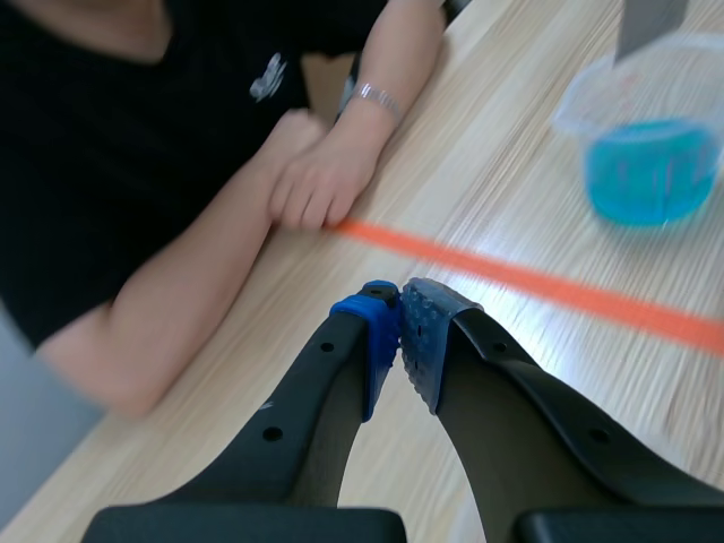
**For this image, determine the depth of the point at 120,184. Give it in mm.**
The point at 120,184 sits about 415 mm away.

**Compare the depth of the point at 109,501 and the point at 119,69; which is closer to the camera?**
Going with the point at 109,501.

**Let me know the depth of the point at 123,367. Give it in mm.**
361 mm or so.

**Give me the depth of the point at 42,468. Give it in mm.**
The camera is 589 mm from the point at 42,468.

